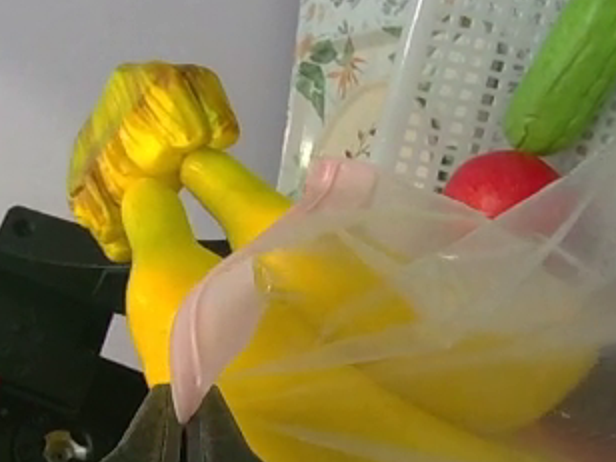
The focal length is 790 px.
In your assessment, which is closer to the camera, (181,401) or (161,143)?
(181,401)

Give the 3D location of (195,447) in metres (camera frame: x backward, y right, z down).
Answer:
(-0.105, -0.015, 0.030)

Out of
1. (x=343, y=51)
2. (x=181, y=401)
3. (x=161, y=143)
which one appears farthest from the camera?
(x=343, y=51)

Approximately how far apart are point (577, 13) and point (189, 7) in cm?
52.2

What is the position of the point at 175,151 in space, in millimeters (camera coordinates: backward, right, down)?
(-210, -36, -21)

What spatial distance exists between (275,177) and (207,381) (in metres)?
0.808

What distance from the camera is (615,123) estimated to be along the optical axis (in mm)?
486

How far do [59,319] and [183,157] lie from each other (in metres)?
0.090

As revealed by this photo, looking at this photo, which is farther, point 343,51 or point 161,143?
point 343,51

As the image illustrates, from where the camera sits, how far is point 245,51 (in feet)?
3.008

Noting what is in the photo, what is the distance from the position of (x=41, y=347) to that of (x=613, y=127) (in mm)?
363

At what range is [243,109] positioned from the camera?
3.011 ft

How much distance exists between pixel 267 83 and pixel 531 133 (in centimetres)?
49.0

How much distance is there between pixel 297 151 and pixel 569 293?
581 millimetres

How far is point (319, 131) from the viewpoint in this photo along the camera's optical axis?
812mm

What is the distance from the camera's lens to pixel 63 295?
0.884ft

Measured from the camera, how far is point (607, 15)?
0.452m

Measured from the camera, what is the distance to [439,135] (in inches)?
20.44

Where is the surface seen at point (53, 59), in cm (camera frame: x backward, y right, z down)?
(-81.9, -27.0, -18.3)

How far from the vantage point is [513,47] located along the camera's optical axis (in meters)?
0.518

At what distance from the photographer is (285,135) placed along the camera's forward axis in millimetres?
943

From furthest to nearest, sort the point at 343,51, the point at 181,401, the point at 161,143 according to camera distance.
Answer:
the point at 343,51 > the point at 161,143 > the point at 181,401
